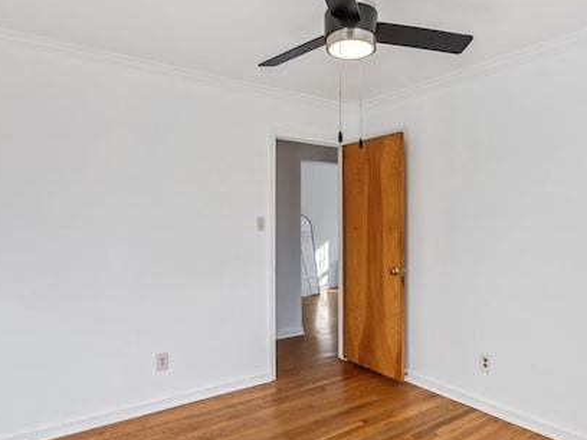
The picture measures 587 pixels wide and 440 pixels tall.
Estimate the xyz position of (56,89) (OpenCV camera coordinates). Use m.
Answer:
(-1.43, -0.79, 2.87)

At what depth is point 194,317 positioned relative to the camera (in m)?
3.36

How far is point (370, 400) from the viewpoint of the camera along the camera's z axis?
3.23 m

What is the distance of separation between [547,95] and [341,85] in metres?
1.53

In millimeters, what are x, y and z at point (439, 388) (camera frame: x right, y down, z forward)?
(1118, 1289, 3300)

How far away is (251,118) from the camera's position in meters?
3.60

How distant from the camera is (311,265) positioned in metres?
7.75

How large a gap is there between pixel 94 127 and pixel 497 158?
2.65 m

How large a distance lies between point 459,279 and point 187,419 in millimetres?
2121

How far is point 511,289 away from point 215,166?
7.49ft

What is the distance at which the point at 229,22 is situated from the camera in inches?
97.4

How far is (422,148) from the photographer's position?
3475mm

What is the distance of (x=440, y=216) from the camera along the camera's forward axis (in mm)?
3324

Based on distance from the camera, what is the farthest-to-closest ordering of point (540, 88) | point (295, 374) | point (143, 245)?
point (295, 374) > point (143, 245) > point (540, 88)

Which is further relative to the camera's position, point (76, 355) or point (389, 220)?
point (389, 220)

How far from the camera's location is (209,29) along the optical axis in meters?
2.58

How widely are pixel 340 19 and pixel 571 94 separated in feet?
5.33

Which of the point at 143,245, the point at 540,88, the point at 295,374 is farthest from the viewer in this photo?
the point at 295,374

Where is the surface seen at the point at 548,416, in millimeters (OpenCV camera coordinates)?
(1570, 1207, 2595)

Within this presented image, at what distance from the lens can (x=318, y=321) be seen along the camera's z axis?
579cm

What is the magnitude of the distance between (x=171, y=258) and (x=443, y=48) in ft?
7.42

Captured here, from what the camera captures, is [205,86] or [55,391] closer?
[55,391]

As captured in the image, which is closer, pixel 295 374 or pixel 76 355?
pixel 76 355
